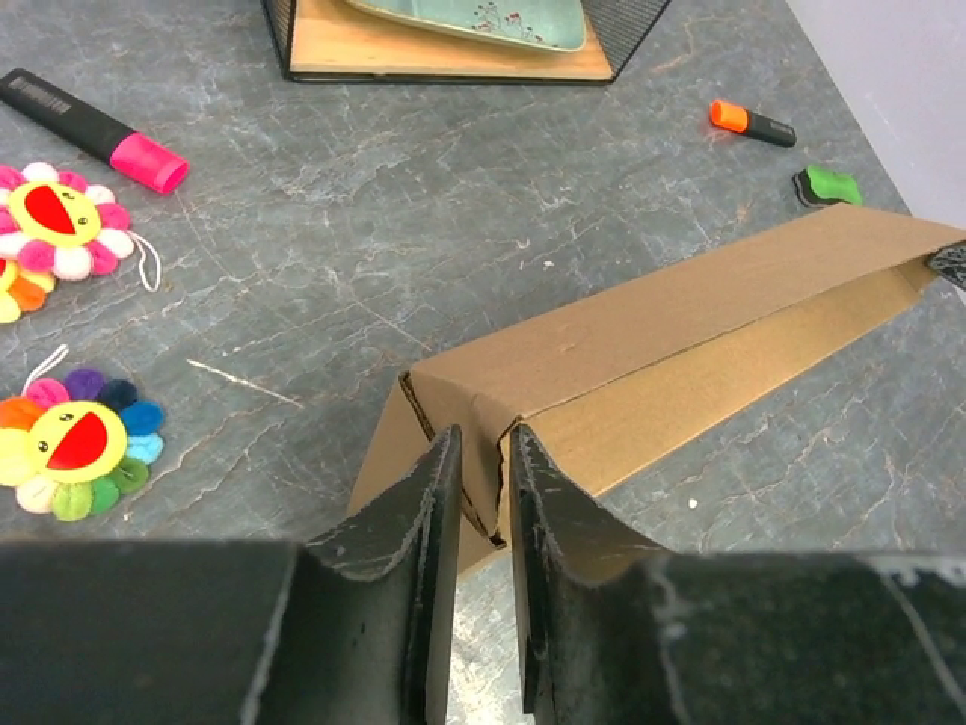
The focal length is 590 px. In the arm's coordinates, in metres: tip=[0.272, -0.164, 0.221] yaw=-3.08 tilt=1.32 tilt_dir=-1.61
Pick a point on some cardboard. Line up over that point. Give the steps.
Cardboard: pixel (628, 370)
Where the gripper would land: (478, 443)
Gap right in the image: about 0.040 m
Gap up in the image: about 0.023 m
Image right, in the arm's axes = (cos(yaw), sin(yaw)) = (cos(-3.08), sin(-3.08)) = (-0.998, -0.062)
Image up, in the arm's axes = (-sin(yaw), cos(yaw)) = (0.062, -0.998)
Move = gap right * image right + gap up * image up = 0.040 * (-0.998, -0.062) + 0.023 * (0.062, -0.998) = (-0.038, -0.025) m
Goal = tip + move = (0.272, -0.164) + (-0.038, -0.025) = (0.234, -0.189) m
Length of the move = sqrt((-0.038)^2 + (-0.025)^2) = 0.045 m
Lined up to begin with (within 0.02 m)? 0.045 >= 0.02, so no
